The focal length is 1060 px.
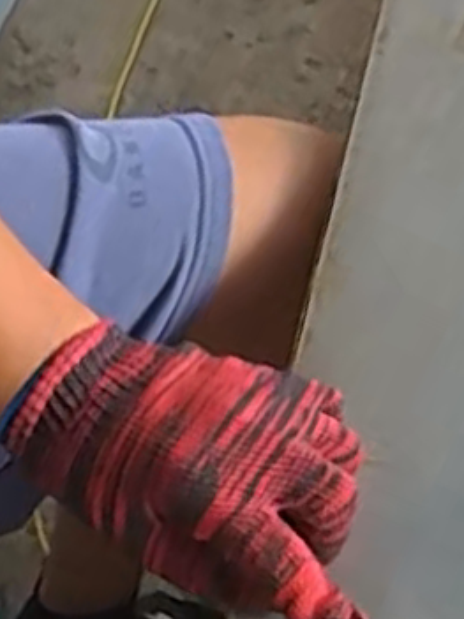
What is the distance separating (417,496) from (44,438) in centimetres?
14.9

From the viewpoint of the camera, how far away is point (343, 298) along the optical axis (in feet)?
1.56

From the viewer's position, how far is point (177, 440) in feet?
1.26

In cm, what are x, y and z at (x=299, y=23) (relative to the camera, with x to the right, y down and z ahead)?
(9.9, -40.9, 155.5)

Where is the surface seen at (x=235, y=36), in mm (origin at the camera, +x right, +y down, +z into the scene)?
(8, -395, 1583)

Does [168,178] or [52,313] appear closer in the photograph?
[52,313]

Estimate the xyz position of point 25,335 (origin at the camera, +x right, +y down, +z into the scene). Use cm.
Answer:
(-7.7, 1.1, 41.6)

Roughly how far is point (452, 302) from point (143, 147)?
16.7 cm

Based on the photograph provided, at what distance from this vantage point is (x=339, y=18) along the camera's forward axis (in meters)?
1.54

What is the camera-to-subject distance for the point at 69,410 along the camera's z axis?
414 mm

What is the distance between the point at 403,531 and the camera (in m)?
0.42

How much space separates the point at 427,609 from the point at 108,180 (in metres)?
0.24

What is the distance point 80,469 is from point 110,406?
1.05 inches

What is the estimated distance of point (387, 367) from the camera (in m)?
0.46

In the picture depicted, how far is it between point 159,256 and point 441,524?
0.19m

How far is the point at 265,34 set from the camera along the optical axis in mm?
1571

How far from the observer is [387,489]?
0.43 meters

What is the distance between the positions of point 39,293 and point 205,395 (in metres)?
0.08

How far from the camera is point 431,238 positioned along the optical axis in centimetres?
48.7
